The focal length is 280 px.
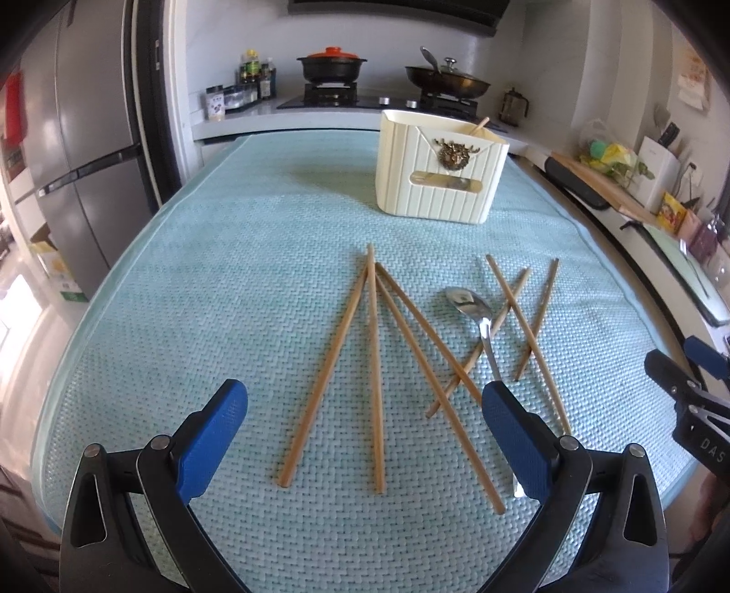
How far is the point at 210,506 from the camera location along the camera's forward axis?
0.404 ft

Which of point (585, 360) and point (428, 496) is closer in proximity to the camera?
point (428, 496)

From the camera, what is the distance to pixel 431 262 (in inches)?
11.66

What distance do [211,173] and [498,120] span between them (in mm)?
1270

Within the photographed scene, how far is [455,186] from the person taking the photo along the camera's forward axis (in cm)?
32.7

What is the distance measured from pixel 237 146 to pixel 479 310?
0.67 metres

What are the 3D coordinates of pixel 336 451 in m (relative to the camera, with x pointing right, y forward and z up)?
(-0.017, 0.161, -0.095)

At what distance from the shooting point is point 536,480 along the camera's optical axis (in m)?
0.06

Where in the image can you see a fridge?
[82, 151]

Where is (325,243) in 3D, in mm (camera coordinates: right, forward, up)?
(-42, 311, 66)

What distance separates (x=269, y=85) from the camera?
886 millimetres

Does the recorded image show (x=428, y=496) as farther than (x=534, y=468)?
Yes

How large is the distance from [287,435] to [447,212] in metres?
0.33

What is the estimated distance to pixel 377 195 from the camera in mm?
381

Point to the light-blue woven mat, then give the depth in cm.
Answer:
(205, 297), 24.4 cm

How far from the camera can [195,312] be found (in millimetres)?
230

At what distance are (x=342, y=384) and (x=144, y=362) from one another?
176mm

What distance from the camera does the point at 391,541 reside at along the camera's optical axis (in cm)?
12.0

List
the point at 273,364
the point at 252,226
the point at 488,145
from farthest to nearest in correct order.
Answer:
1. the point at 252,226
2. the point at 488,145
3. the point at 273,364

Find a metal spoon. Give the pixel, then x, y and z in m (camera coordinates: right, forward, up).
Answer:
[475, 306], at (0.104, 0.246, -0.004)

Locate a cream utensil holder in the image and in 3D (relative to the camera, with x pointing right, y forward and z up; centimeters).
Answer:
[438,169], at (9.3, 30.9, 16.2)
